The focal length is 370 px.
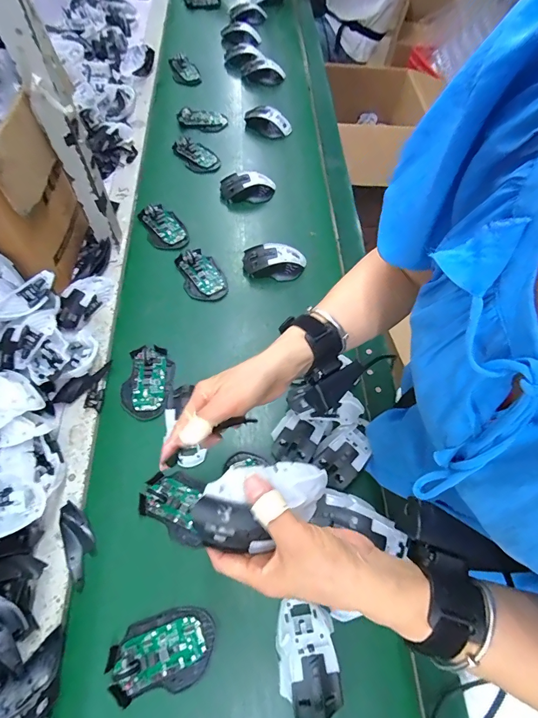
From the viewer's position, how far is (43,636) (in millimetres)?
422

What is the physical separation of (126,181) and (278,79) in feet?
1.759

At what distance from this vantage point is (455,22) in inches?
69.21

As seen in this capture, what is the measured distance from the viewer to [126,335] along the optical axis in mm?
618

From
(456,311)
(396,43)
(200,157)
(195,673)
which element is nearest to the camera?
(456,311)

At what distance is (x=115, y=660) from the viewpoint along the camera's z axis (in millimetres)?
408

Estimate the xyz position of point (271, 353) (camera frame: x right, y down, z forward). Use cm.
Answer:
(0.3, -0.5, 36.6)

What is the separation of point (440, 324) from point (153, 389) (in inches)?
16.81

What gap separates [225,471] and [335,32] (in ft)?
5.373

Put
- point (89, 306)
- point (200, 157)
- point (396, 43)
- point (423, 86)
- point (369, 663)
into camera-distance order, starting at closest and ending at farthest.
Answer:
point (369, 663)
point (89, 306)
point (200, 157)
point (423, 86)
point (396, 43)

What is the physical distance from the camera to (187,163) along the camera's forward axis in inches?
31.77

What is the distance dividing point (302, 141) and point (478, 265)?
3.176ft

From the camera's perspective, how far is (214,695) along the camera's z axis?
1.344ft

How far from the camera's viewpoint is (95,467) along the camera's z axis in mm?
519

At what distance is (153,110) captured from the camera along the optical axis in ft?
2.912

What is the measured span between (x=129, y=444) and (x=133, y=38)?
3.708 ft

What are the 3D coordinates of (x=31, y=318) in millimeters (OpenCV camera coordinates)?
(-335, -58, 526)

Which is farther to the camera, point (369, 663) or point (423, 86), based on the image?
point (423, 86)

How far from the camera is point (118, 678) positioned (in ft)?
1.298

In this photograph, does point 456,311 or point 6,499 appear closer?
point 456,311

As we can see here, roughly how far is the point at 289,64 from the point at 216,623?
125.7cm

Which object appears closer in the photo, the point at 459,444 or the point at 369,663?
the point at 459,444

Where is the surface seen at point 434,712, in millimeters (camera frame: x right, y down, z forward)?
(179, 383, 404)
